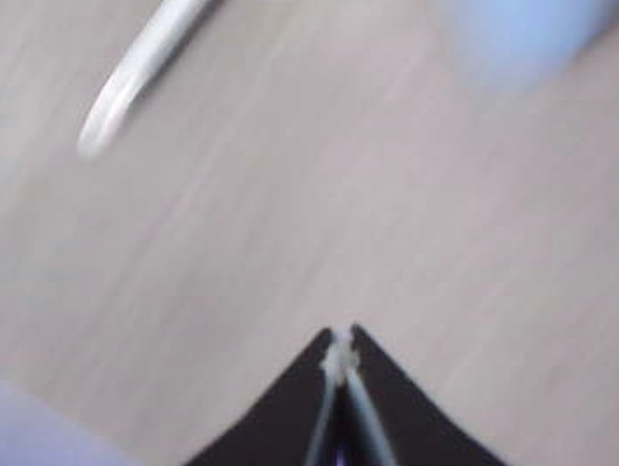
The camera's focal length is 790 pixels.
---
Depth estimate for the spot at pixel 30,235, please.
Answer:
40.1 cm
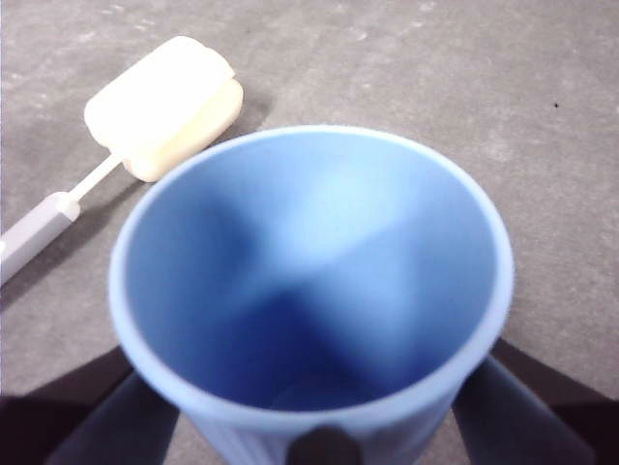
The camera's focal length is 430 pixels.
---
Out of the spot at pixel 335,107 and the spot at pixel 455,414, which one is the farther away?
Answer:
The spot at pixel 335,107
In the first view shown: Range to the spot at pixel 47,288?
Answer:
38.7 cm
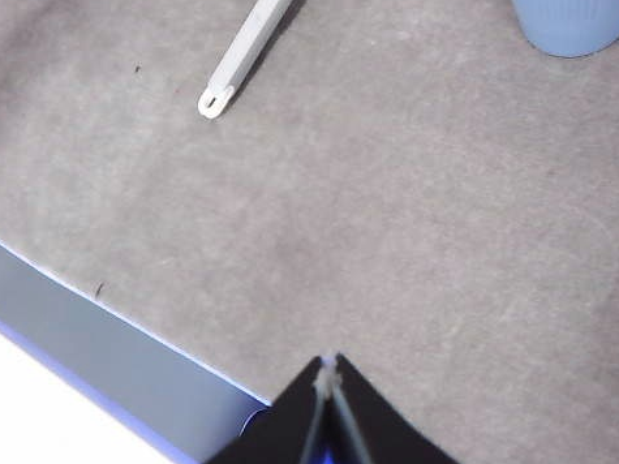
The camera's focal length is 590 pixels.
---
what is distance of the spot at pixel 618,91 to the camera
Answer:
29.2 cm
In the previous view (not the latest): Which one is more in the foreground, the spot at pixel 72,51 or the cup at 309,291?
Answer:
The cup at 309,291
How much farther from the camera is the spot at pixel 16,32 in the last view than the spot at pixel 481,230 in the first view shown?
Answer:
15.1 cm
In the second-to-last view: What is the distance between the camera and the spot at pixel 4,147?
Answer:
26.6 cm
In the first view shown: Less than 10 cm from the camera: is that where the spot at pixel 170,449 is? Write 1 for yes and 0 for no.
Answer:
0
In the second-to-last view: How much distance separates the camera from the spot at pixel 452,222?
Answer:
9.6 cm
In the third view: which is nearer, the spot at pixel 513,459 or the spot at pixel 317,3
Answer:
The spot at pixel 513,459
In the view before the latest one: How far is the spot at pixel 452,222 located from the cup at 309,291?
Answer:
5.5 cm
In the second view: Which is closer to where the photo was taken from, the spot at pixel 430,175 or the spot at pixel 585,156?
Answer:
The spot at pixel 430,175
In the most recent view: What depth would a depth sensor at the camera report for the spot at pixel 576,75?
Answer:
30.2 cm
